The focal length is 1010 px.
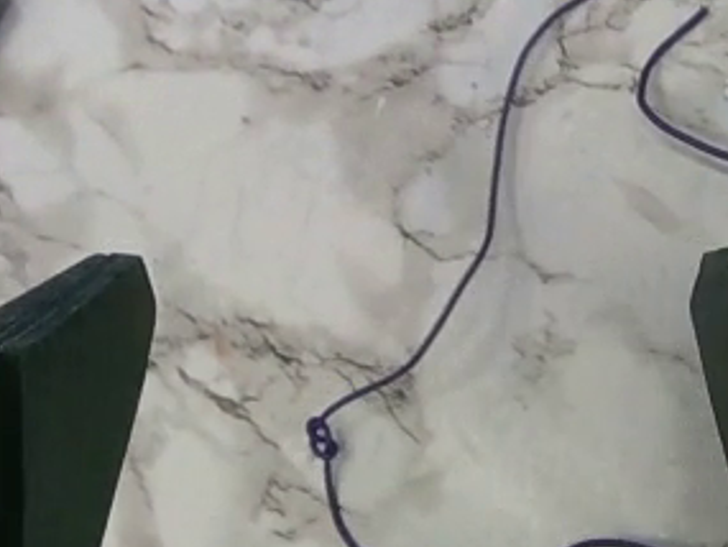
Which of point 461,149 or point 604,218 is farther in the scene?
point 461,149

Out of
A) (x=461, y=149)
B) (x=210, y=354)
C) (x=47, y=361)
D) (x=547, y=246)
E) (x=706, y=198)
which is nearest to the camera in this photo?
(x=47, y=361)

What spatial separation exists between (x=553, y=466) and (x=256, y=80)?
154 millimetres

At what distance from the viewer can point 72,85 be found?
375 mm

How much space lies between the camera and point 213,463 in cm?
29.4

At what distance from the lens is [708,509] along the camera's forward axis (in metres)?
0.20

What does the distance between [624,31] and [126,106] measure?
0.613 feet

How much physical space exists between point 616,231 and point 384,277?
0.219ft

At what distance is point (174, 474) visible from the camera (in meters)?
0.30

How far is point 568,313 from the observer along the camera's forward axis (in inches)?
9.12

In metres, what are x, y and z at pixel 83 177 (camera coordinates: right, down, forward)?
(-0.098, -0.034, 0.360)

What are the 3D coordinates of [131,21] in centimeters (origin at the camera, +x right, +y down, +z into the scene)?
(-8.3, -9.0, 36.0)

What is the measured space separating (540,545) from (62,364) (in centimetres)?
13.7

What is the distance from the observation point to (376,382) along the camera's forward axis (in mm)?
258

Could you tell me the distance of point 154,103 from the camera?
1.126 ft

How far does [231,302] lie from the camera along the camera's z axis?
301 mm

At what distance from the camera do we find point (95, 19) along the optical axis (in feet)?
1.23

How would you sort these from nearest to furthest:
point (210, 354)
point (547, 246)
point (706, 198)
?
1. point (706, 198)
2. point (547, 246)
3. point (210, 354)

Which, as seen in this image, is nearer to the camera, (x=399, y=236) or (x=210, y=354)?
(x=399, y=236)

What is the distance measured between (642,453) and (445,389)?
5.3 centimetres

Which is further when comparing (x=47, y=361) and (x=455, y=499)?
(x=455, y=499)

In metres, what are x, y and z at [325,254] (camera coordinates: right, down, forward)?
(-0.010, -0.006, 0.282)
